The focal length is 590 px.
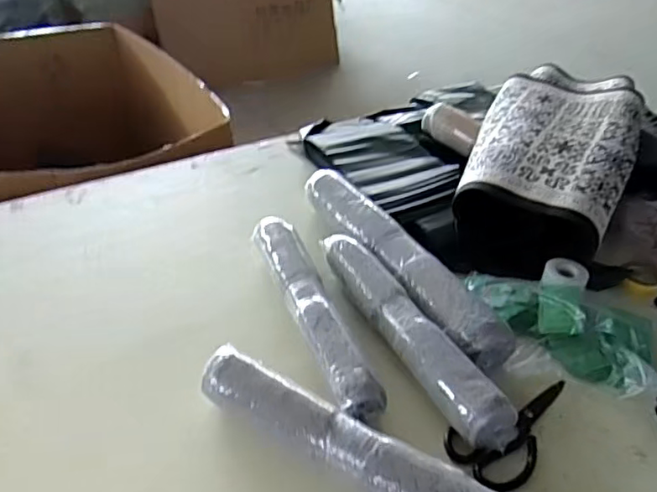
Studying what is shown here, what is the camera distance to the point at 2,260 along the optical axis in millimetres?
962

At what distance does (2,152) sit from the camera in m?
1.829

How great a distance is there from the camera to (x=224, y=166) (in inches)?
47.58

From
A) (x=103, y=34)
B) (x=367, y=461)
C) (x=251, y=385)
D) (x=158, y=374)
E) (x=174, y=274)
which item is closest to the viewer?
(x=367, y=461)

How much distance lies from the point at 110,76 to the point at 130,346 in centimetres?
125.9

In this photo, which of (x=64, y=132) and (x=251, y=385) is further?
(x=64, y=132)

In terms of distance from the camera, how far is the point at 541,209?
2.867 ft

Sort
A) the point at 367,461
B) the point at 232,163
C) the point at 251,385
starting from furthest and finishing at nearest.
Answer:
the point at 232,163
the point at 251,385
the point at 367,461

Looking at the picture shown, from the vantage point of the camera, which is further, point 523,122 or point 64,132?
point 64,132

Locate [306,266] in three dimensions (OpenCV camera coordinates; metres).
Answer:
(-0.032, 0.031, 0.886)

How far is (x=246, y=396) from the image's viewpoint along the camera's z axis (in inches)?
28.20

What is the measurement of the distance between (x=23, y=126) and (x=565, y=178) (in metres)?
1.601

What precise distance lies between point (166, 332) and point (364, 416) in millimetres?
331

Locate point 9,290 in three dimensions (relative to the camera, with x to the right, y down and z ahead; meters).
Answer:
(-0.487, 0.068, 0.915)

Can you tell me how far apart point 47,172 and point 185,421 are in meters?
0.658

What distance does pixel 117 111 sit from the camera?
1902mm

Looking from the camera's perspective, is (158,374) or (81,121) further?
(81,121)

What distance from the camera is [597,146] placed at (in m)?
0.987

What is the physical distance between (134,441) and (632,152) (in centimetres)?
86.6

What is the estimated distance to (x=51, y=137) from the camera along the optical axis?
1.874 metres

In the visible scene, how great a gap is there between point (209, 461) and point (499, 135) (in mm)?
722

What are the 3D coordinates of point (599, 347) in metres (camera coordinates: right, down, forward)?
(0.381, 0.143, 0.828)

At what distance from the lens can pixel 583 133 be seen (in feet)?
3.344
